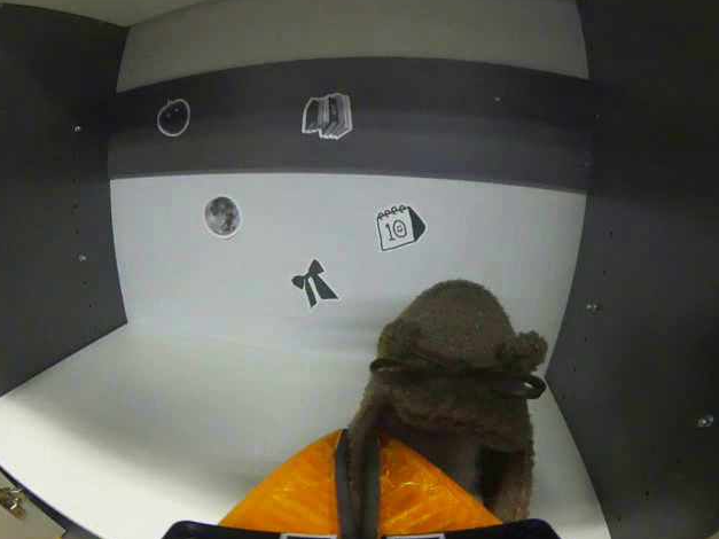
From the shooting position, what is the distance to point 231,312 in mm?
367

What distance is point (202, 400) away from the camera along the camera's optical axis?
0.913ft

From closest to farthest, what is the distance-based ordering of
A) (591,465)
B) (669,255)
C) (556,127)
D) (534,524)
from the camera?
(534,524) < (669,255) < (591,465) < (556,127)

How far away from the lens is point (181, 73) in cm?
29.8

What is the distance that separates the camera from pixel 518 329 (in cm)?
31.7

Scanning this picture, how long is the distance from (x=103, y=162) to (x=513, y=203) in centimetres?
43.4

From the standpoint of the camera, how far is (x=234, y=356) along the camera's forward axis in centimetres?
36.1

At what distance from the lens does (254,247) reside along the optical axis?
341 mm

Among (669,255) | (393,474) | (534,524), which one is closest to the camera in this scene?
(534,524)

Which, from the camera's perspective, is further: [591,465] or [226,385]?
[226,385]

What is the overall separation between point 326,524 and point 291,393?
0.793ft

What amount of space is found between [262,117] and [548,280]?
0.31 metres

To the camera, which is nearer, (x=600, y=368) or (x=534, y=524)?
(x=534, y=524)

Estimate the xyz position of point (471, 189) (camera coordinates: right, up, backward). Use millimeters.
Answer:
(94, 76, -290)

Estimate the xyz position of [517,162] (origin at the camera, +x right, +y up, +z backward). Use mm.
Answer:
(132, 103, -275)

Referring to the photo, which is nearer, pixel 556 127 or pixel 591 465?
pixel 591 465

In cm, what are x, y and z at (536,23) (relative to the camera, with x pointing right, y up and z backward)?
(15.7, 25.1, -22.7)

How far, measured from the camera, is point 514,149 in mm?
272

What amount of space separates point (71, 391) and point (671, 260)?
1.556ft

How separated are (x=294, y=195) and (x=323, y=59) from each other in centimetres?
14.7

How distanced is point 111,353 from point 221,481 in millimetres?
240

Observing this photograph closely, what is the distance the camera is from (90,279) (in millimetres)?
333

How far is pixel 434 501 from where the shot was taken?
0.280ft
